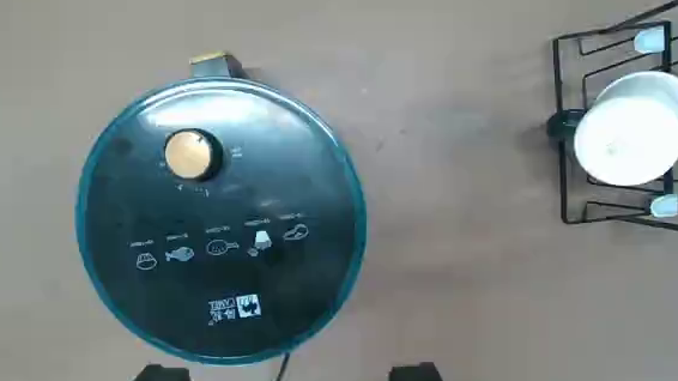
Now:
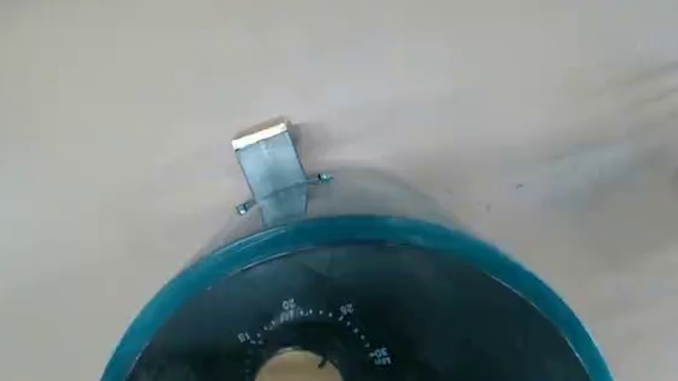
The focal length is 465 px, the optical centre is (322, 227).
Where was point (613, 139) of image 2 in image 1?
[474, 103]
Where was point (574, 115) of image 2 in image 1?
[447, 82]
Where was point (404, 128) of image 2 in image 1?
[324, 78]
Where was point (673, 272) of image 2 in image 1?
[512, 207]
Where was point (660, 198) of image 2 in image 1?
[505, 150]
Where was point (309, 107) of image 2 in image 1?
[257, 55]
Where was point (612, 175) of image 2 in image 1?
[472, 129]
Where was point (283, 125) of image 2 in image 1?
[223, 53]
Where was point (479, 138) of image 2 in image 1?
[378, 91]
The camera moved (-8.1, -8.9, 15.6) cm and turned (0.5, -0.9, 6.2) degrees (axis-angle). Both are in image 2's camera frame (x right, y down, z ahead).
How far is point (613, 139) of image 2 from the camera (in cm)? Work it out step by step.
In image 1: (474, 103)
Lens distortion: small
Without the rotation = (474, 103) rotated by (-0.5, 0.9, -6.2) degrees = (468, 91)
Parallax in x = 468 − 613 = -145 px
Pixels from centre = 468 − 322 = 146 px
Depth = (focal length × move right − pixels from centre × move ahead) / parallax = (465 × (-8.1) − 146 × 15.6) / (-145) = (-3766.5 − 2277.6) / (-145) = -6044.1 / (-145) = 41.7 cm
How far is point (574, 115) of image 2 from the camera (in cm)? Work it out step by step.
In image 1: (447, 82)
Lens distortion: small
Without the rotation = (447, 82) rotated by (-0.5, 0.9, -6.2) degrees = (438, 73)
Parallax in x = 438 − 574 = -136 px
Pixels from centre = 438 − 322 = 116 px
Depth = (focal length × move right − pixels from centre × move ahead) / parallax = (465 × (-8.1) − 116 × 15.6) / (-136) = (-3766.5 − 1809.6) / (-136) = -5576.1 / (-136) = 41.0 cm
